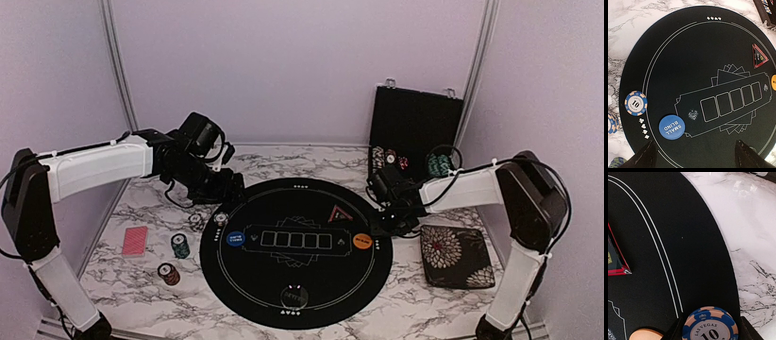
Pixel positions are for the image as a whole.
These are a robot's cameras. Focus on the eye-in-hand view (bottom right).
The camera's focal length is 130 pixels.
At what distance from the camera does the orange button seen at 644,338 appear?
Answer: 0.088 meters.
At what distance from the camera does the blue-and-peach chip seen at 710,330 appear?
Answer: 0.077 meters.
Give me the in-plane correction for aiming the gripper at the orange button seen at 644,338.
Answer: Left 0.059 meters and down 0.014 meters.
